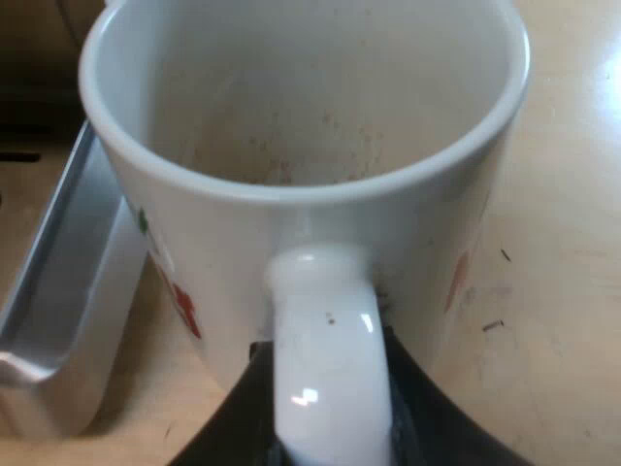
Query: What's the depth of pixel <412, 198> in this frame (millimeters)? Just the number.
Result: 99
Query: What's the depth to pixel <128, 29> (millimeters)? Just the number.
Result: 124
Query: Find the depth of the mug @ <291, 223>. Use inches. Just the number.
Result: 3.8
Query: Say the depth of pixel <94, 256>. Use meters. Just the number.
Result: 0.223
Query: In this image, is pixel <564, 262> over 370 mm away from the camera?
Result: no
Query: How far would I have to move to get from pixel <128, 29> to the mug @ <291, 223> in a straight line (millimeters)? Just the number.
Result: 61
